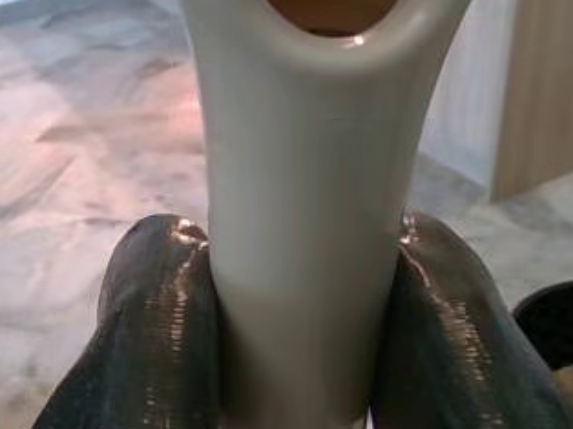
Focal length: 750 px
Input: I'd like the distance from the camera to pixel x=320, y=256. Roughly is fine.
Output: 71 mm
Input: For this image, determine the depth of pixel x=219, y=106. Roughly is fine.
Output: 67 mm
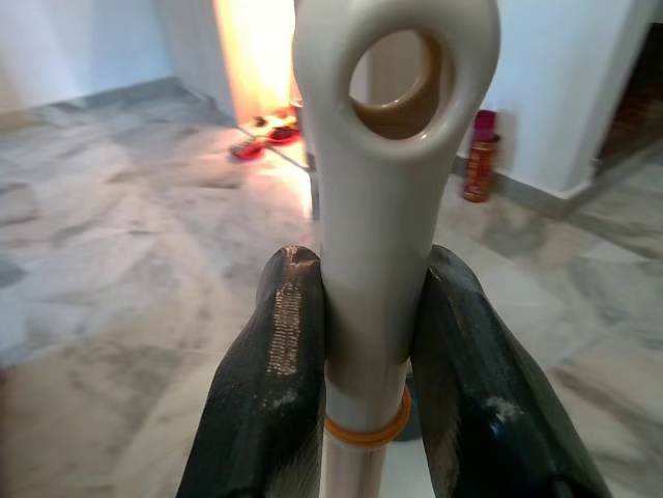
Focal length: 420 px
Input: I'd like the distance from the camera to pixel x=321, y=279. Roughly is fine.
Output: 80 mm
Input: For this image, determine the depth of pixel x=347, y=279. Roughly is fine.
Output: 75 mm
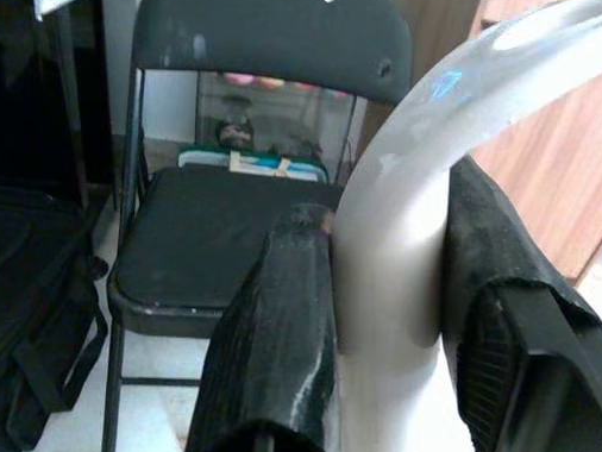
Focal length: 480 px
Input: I'd like the distance from the camera to pixel x=392, y=416. Roughly is fine.
Output: 86 mm
Input: For this image, determine the depth of pixel x=207, y=187. Roughly is fine.
Output: 770 mm
